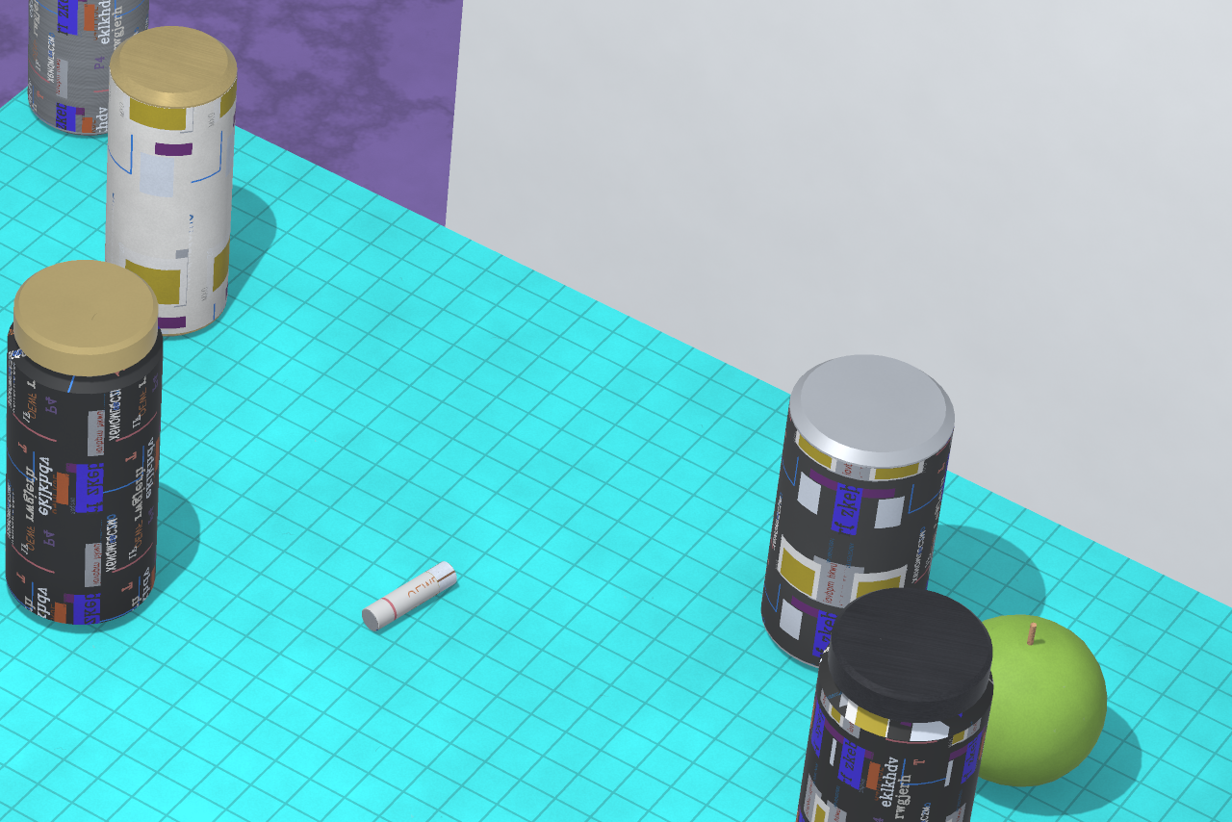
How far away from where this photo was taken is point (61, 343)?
6.765ft

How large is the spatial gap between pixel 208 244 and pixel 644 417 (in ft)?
0.655

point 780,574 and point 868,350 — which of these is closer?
point 780,574

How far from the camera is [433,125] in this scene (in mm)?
3752

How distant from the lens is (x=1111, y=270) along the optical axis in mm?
2658

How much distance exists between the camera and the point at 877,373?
213.2cm

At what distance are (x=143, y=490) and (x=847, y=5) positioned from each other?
0.657m

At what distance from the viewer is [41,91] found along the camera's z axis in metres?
2.382

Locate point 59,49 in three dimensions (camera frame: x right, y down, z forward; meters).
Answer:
(-0.246, -0.159, 2.359)

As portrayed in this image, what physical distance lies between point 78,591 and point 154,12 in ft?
5.642

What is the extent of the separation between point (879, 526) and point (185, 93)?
1.132 feet

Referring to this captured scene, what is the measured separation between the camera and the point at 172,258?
89.11 inches

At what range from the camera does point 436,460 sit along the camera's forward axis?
225.4cm

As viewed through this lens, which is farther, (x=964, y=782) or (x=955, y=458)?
(x=955, y=458)

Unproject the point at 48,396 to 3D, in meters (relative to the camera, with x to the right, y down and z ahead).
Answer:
(-0.220, -0.006, 2.075)

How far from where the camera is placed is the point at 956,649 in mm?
1982

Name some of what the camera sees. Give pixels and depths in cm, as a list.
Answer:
- can [172, 170]: 223.1 cm

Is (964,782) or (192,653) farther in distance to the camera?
(192,653)
